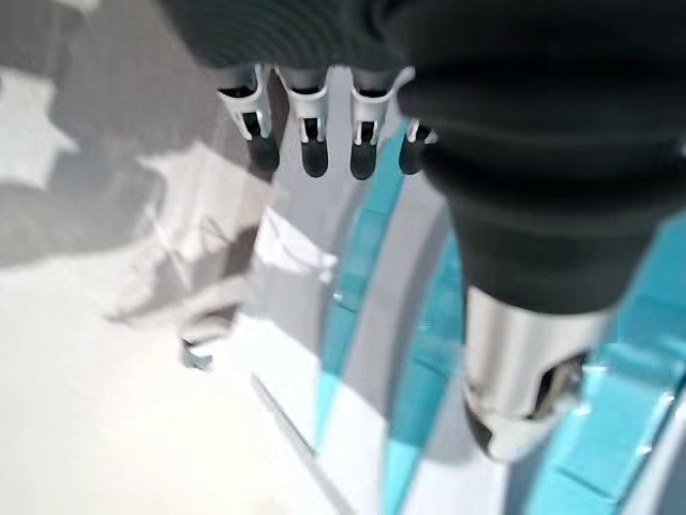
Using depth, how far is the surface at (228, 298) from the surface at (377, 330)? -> Close to 39.1 centimeters.
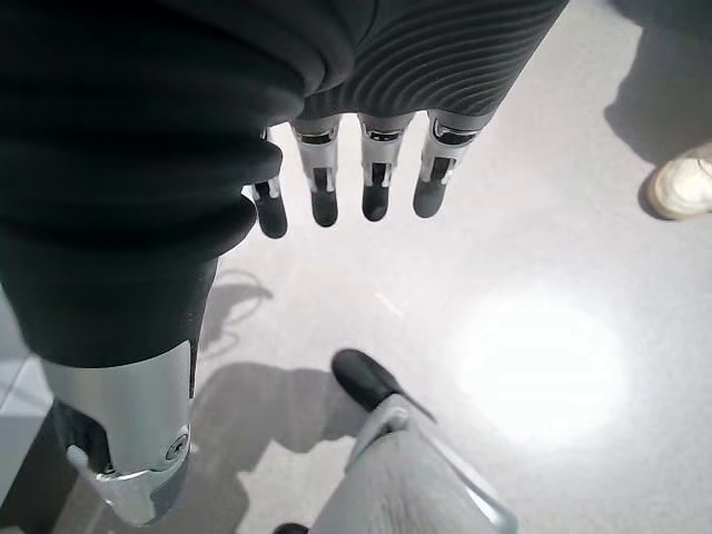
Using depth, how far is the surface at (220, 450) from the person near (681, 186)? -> Close to 81.2 centimeters.
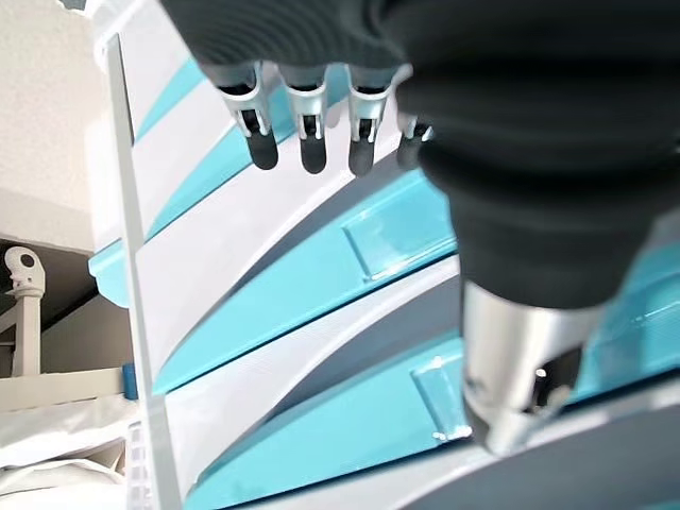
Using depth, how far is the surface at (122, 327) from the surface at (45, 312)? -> Close to 29.5 centimeters.
